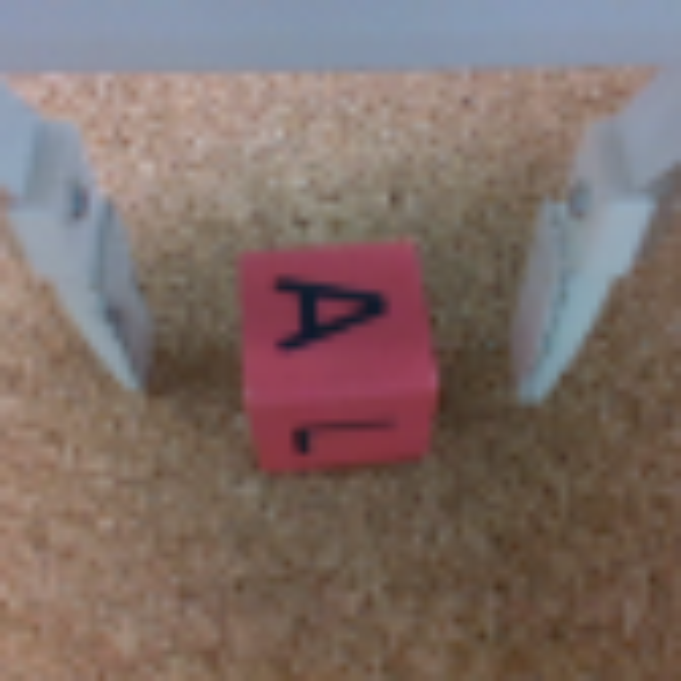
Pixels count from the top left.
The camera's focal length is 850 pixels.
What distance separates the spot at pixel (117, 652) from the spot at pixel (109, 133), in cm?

13.5

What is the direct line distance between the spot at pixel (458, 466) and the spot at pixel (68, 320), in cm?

9.5

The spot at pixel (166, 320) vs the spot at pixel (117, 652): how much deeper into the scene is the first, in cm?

3.8

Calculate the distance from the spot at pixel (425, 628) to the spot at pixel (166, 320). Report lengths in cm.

9.0

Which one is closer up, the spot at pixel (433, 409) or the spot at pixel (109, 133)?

spot at pixel (433, 409)

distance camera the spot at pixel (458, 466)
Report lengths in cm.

18.2

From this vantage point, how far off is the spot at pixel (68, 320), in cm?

19.9

